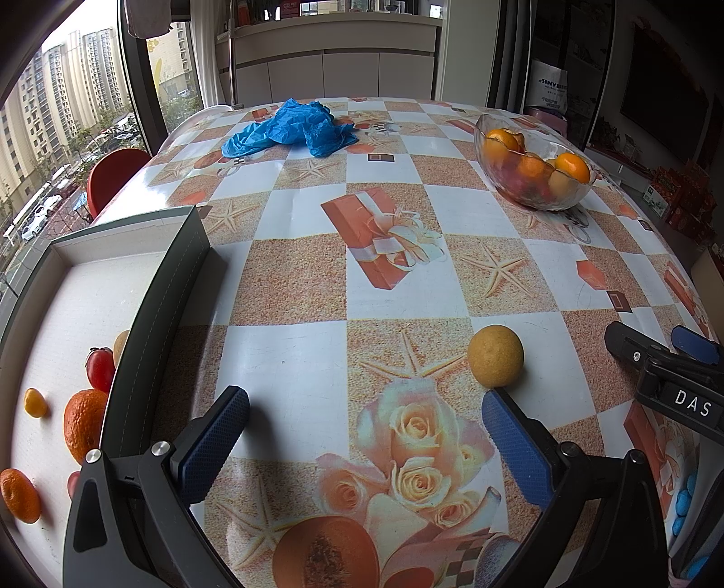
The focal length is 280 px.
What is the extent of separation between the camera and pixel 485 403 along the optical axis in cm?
10.5

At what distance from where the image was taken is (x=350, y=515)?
84 mm

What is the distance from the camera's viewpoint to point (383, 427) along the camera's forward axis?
0.105 meters

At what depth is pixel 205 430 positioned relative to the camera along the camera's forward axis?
7.3 centimetres

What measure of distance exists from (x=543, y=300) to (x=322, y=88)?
152.7 cm

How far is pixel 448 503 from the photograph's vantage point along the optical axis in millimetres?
86

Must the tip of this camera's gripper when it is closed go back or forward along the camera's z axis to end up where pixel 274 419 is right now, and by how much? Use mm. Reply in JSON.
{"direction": "back", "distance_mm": 25}

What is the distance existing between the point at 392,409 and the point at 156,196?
30.9cm

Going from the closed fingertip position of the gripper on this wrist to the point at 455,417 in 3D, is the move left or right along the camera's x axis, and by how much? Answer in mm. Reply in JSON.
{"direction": "right", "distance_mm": 38}

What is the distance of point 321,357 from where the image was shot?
4.86 inches

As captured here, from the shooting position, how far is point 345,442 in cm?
10.1

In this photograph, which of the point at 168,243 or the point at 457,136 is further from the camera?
the point at 457,136

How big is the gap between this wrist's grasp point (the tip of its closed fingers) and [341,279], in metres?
0.056

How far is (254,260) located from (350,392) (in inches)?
3.91

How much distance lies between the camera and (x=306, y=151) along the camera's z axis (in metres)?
0.255

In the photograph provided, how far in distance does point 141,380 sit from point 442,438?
0.444ft

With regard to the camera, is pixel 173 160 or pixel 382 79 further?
pixel 382 79

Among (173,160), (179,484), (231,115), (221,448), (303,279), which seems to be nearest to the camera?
(179,484)

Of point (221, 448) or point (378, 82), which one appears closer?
point (221, 448)

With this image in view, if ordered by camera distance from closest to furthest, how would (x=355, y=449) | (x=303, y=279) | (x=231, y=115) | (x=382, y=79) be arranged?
(x=355, y=449), (x=303, y=279), (x=231, y=115), (x=382, y=79)

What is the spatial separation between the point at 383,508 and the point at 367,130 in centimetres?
36.3

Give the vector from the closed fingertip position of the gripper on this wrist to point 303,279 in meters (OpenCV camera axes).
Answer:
(-0.034, -0.051, 0.020)

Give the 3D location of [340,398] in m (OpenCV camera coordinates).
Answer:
(-0.010, 0.037, 0.112)

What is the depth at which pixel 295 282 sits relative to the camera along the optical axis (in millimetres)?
149

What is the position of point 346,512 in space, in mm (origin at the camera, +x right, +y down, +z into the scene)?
(-7, 76, 85)

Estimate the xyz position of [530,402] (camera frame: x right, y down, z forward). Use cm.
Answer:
(7.7, 4.3, 10.9)

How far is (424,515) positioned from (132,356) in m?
0.137
